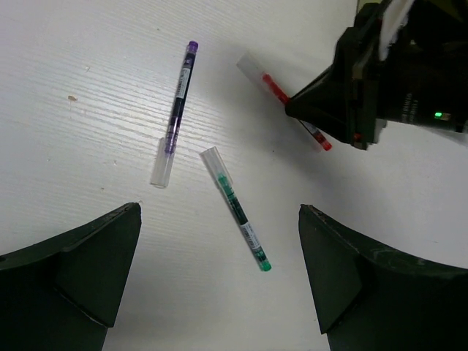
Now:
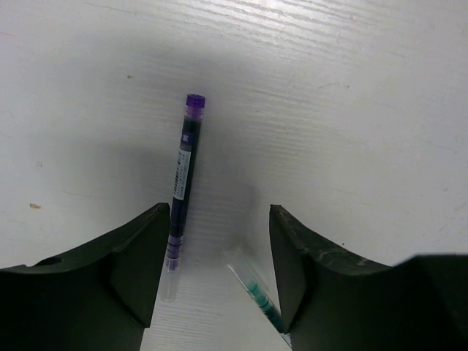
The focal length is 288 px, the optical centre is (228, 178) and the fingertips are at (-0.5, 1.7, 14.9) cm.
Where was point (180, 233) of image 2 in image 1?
[178, 124]
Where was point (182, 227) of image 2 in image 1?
[179, 120]
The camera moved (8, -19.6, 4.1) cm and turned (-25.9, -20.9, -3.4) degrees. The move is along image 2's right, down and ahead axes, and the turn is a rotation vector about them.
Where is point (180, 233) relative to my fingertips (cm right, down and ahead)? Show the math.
In image 1: (178, 124)
Lens distortion: small
With the camera's turn undone = (178, 124) rotated by (25.9, 20.9, 3.4) degrees = (296, -38)
Shift in y = -38 - 233 = -271 px
Pixels from centre = -38 - 178 = -216 px
Depth = (focal length * move down - pixels from centre * move ahead) / shift = (288 * (-19.6) - (-216) * 4.1) / (-271) = (-5644.8 - (-885.6)) / (-271) = -4759.2 / (-271) = 17.6 cm
Right of the camera = (x - centre x) * depth / focal length = (180 - 228) * 17.6 / 288 = -2.9 cm
Down from the camera = (y - centre y) * depth / focal length = (233 - 178) * 17.6 / 288 = 3.4 cm
From the fingertips = (right, down, depth) - fingertips = (-2.9, 3.4, 17.6) - (-0.5, 1.7, 14.9) = (-2.4, 1.7, 2.7) cm
Would the fingertips close on that exact spot? no
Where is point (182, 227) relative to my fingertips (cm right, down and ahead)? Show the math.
In image 1: (179, 120)
Lens distortion: small
With the camera's turn undone = (179, 120) rotated by (25.9, 20.9, 3.4) degrees = (297, -44)
Shift in y = -44 - 227 = -271 px
Pixels from centre = -44 - 178 = -222 px
Depth = (focal length * move down - pixels from centre * move ahead) / shift = (288 * (-19.6) - (-222) * 4.1) / (-271) = (-5644.8 - (-910.2)) / (-271) = -4734.6 / (-271) = 17.5 cm
Right of the camera = (x - centre x) * depth / focal length = (182 - 228) * 17.5 / 288 = -2.8 cm
Down from the camera = (y - centre y) * depth / focal length = (227 - 178) * 17.5 / 288 = 3.0 cm
From the fingertips = (right, down, depth) - fingertips = (-2.8, 3.0, 17.5) - (-0.5, 1.7, 14.9) = (-2.3, 1.3, 2.6) cm
Would the fingertips close on that exact spot? no
